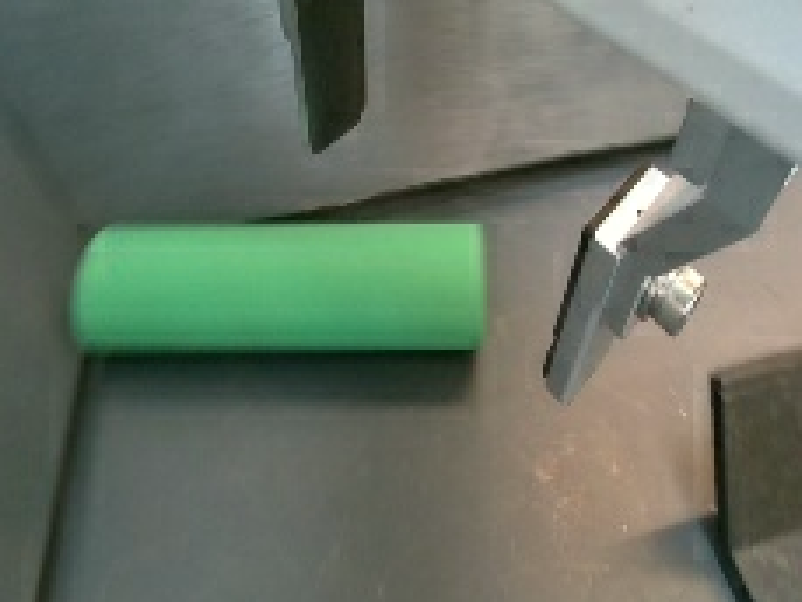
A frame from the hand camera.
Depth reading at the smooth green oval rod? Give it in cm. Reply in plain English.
19.9 centimetres or so.
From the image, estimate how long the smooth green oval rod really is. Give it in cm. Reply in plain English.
It's about 15.0 centimetres long.
